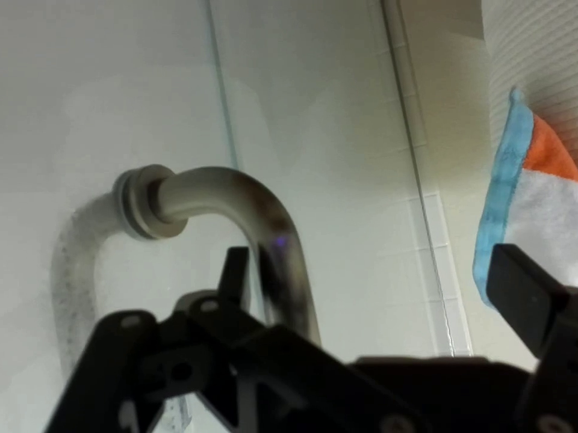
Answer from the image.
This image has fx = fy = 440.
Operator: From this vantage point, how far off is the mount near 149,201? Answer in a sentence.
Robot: Relative to the camera, the mount near 149,201 sits at a depth of 7.3in.
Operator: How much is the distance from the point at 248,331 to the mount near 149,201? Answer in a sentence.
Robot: The 3D distance between the point at 248,331 and the mount near 149,201 comes to 4.0in.
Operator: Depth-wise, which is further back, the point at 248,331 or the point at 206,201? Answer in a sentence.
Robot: Of the point at 248,331 and the point at 206,201, the more distant from the viewpoint is the point at 206,201.
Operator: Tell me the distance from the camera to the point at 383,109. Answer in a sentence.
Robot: Looking through the camera, the point at 383,109 is about 36.5in away.
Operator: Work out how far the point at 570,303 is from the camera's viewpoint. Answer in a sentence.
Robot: In camera coordinates, the point at 570,303 has a depth of 4.7in.
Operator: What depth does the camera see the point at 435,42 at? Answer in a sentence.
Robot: From where the picture was taken, the point at 435,42 is about 36.5in away.
